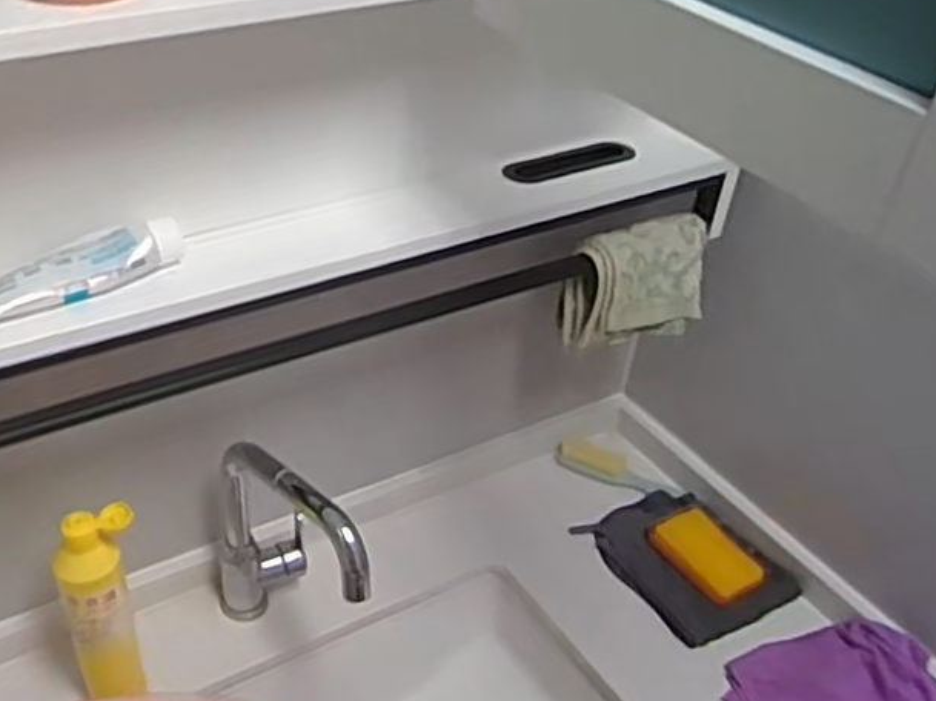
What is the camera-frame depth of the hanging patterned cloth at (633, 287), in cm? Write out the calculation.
Edge pixels: (563, 283), (702, 283)
Real size across the line of sight ≈ 13.2 cm
Size in pixels = 702 − 563 = 139 px
Focal length ≈ 970 px
Depth = focal length × real size ÷ size in pixels = 970 × 13.2 ÷ 139 = 92.1 cm
